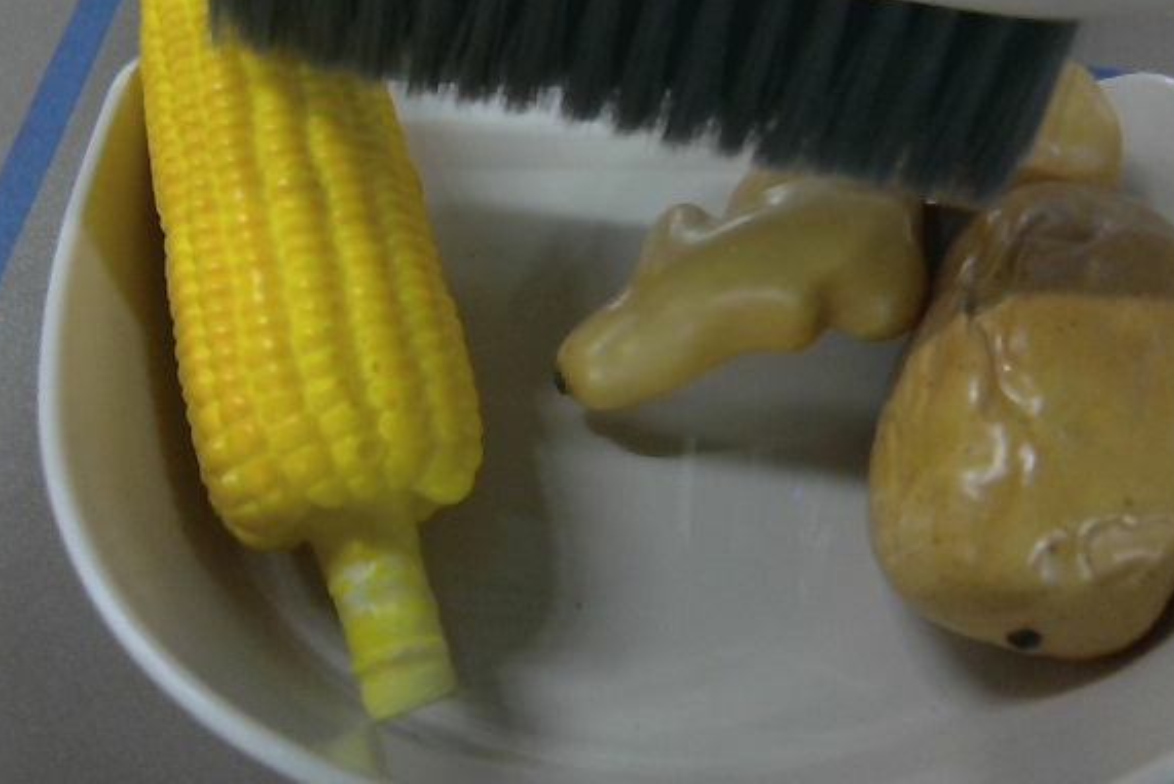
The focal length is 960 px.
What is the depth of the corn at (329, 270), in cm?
16.4
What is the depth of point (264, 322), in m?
0.158
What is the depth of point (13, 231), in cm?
21.0
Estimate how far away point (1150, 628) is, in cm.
16.2
